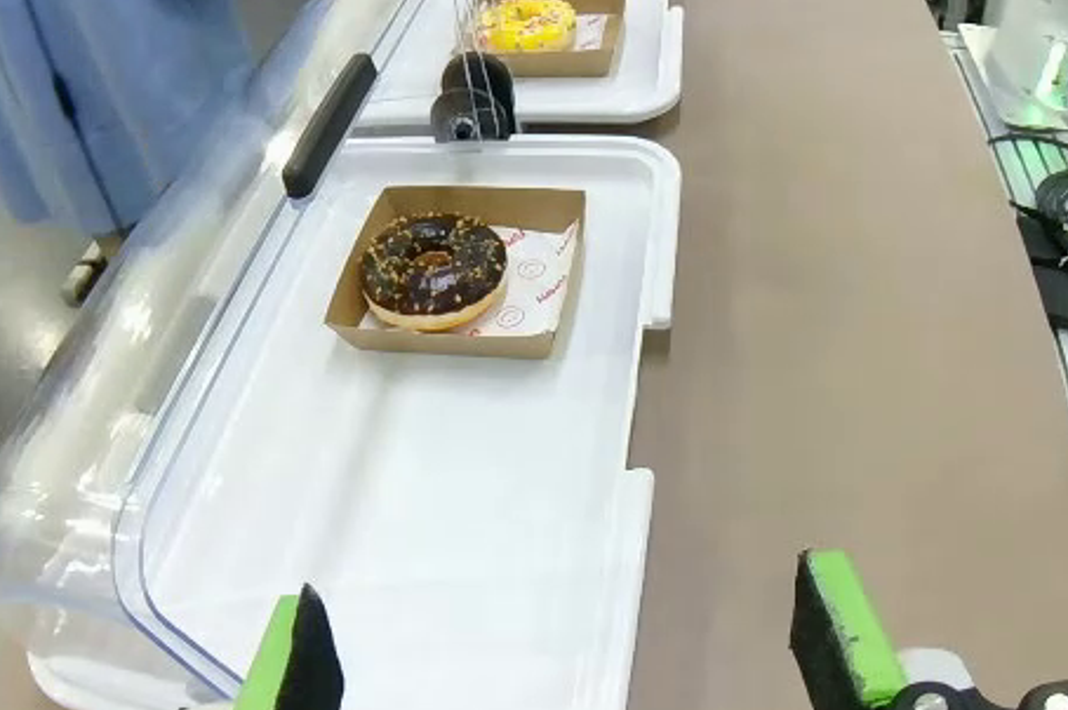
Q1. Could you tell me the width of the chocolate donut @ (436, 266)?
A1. Best guess: 9 cm.

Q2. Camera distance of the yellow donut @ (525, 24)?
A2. Estimated at 71 cm.

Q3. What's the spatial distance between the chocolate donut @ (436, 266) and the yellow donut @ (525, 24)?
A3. 31 cm or so.

